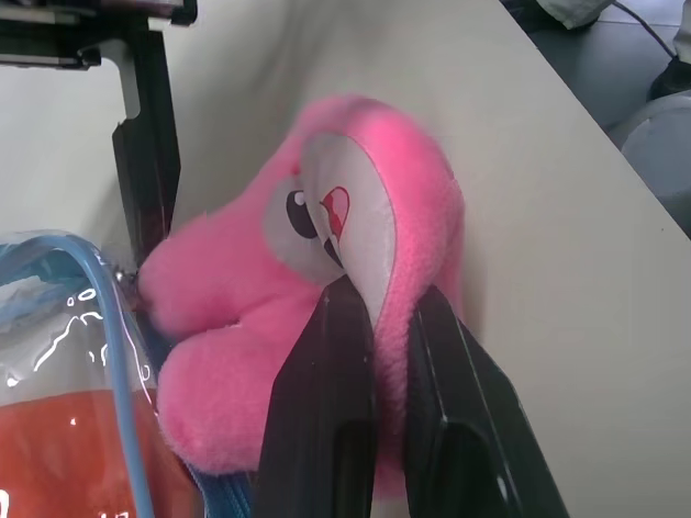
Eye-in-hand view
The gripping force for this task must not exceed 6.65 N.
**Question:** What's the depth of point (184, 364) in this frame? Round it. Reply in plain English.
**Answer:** Point (184, 364) sits about 0.10 m away.

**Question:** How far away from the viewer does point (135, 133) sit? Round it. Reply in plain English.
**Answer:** Depth: 0.14 m.

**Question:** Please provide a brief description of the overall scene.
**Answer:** A plush toy with a printed face sits on a pale, flat surface, with two dark jaws positioned at it. A clear plastic pouch with blue edging and orange-red contents lies at the lower left, beside a dark bracket-like part. Part of the floor is visible beyond the edge of the surface at the upper right.

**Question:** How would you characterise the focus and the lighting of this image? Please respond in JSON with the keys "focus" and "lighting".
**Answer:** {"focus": "slightly soft", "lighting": "diffuse indoor light"}

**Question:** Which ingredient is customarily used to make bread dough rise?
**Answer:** Yeast

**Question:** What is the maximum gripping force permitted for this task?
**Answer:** 6.65 N

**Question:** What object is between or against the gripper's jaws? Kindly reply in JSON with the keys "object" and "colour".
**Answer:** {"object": "plush toy", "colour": "pink"}

